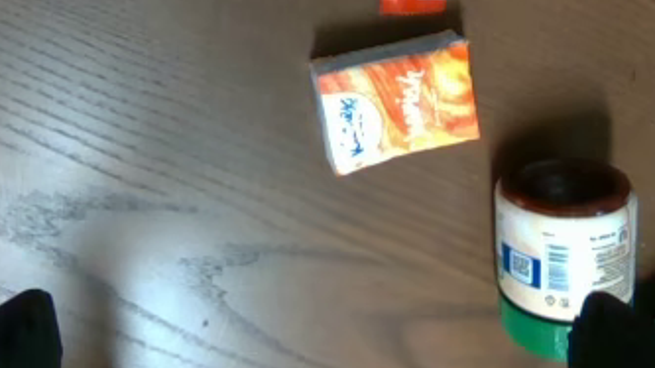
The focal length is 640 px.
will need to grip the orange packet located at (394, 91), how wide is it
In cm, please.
The orange packet located at (394, 91): about 7.2 centimeters.

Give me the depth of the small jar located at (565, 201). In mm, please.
About 303 millimeters from the camera.

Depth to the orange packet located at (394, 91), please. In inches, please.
Estimated at 11.5 inches.

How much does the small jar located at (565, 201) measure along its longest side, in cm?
9.9 centimeters end to end.

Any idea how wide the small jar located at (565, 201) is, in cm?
The small jar located at (565, 201): about 6.3 centimeters.

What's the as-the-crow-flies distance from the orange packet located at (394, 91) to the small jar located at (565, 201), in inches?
3.9 inches

